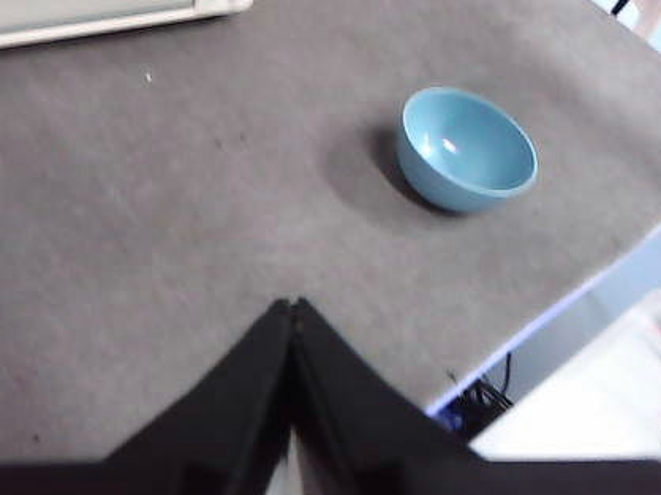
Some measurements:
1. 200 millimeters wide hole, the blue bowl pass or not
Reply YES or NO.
YES
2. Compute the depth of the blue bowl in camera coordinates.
The blue bowl sits about 647 millimeters away.
